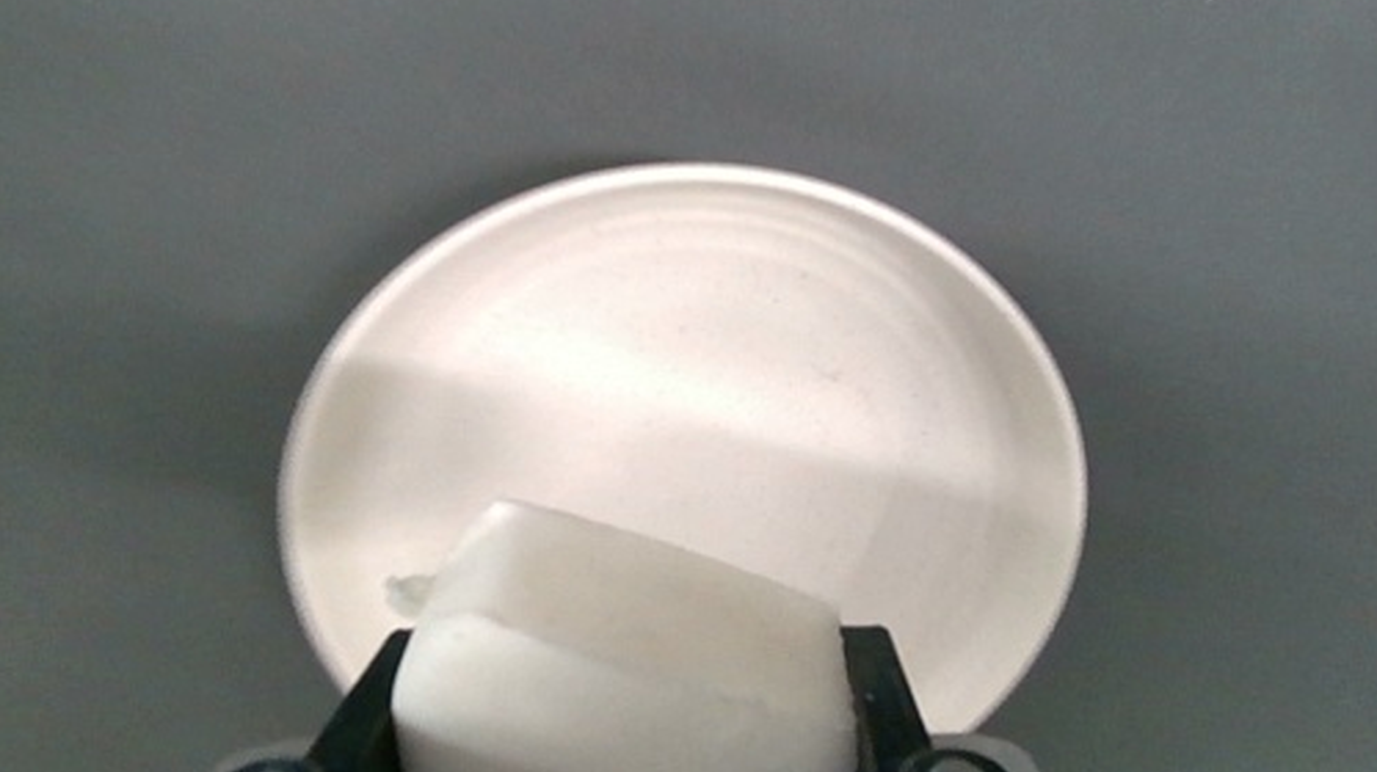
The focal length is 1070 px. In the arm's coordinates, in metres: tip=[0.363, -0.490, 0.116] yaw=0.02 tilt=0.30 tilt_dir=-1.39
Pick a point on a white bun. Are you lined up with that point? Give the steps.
White bun: at (608, 668)
Spot straight below the gripper: (642, 724)
Error right in the image ~ -0.002 m
Error up in the image ~ 0.036 m
Image right, in the arm's axes = (cos(yaw), sin(yaw)) = (cos(0.02), sin(0.02)) = (1.000, 0.020)
Image up, in the arm's axes = (-sin(yaw), cos(yaw)) = (-0.020, 1.000)
Move = error right * image right + error up * image up = -0.002 * (1.000, 0.020) + 0.036 * (-0.020, 1.000) = (-0.003, 0.036) m
Target = tip + move = (0.363, -0.490) + (-0.003, 0.036) = (0.360, -0.454) m
Length of the move = sqrt((-0.003)**2 + 0.036**2) = 0.036 m
Lined up (within 0.02 m)? 0.036 >= 0.02, so no
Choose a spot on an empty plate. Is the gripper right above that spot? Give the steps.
Empty plate: at (732, 362)
Spot straight below the gripper: (642, 724)
Error right in the image ~ 0.023 m
Error up in the image ~ 0.009 m
Image right, in the arm's axes = (cos(yaw), sin(yaw)) = (cos(0.02), sin(0.02)) = (1.000, 0.020)
Image up, in the arm's axes = (-sin(yaw), cos(yaw)) = (-0.020, 1.000)
Move = error right * image right + error up * image up = 0.023 * (1.000, 0.020) + 0.009 * (-0.020, 1.000) = (0.023, 0.009) m
Target = tip + move = (0.363, -0.490) + (0.023, 0.009) = (0.386, -0.481) m
Length of the move = sqrt(0.023**2 + 0.009**2) = 0.025 m
Lined up (within 0.02 m)? 0.025 >= 0.02, so no
